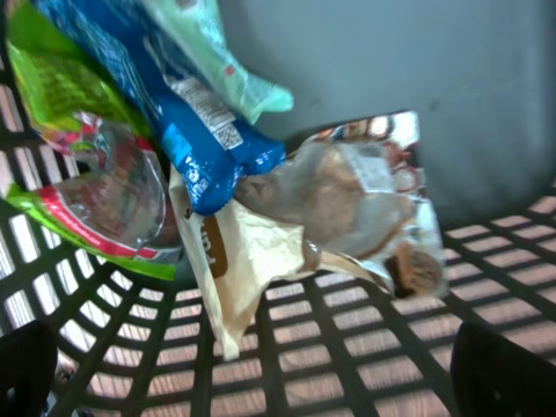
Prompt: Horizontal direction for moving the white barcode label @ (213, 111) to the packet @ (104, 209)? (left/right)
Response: left

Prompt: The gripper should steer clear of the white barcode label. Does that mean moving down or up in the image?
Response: down

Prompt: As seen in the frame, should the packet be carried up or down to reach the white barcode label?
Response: up

